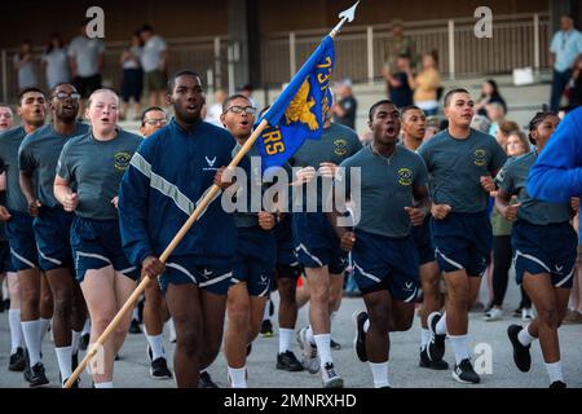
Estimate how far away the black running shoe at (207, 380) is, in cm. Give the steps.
Opposite edges: (198, 385), (218, 385)
Actual span across the view: about 14.9 cm
Apparent span = 218 - 198 = 20 px
Focal length: about 1270 px
Depth = focal length * actual span / apparent span = 1270 * 14.9 / 20 = 946.1 cm
